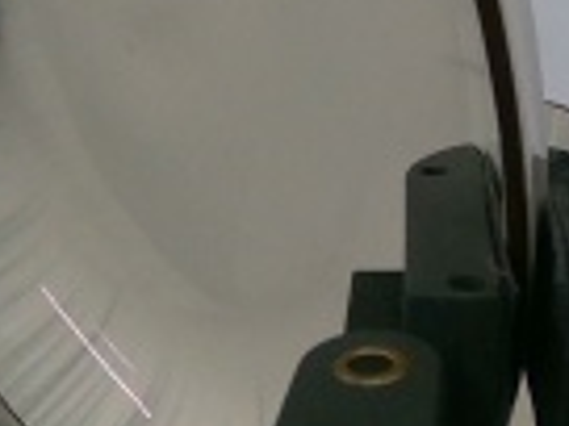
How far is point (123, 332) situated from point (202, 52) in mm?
62

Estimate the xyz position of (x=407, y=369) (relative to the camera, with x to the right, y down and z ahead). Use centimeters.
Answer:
(1.0, 1.2, 7.0)

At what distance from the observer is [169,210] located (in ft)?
0.589

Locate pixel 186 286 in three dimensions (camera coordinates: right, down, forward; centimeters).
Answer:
(-1.8, 1.4, 18.0)

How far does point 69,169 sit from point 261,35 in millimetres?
63

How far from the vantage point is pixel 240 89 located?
0.514 feet

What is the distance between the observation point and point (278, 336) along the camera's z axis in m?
0.165

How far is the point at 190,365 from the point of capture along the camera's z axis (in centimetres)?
18.1

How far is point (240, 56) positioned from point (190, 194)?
32 mm

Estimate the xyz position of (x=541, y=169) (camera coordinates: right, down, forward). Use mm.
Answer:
(27, -5, 92)

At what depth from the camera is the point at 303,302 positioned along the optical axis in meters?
0.159

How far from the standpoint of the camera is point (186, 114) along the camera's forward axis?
169 millimetres

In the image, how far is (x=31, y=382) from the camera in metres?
0.198

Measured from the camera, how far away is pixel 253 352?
0.170 meters

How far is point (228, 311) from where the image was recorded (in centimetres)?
17.4

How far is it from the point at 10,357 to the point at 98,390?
0.021 m
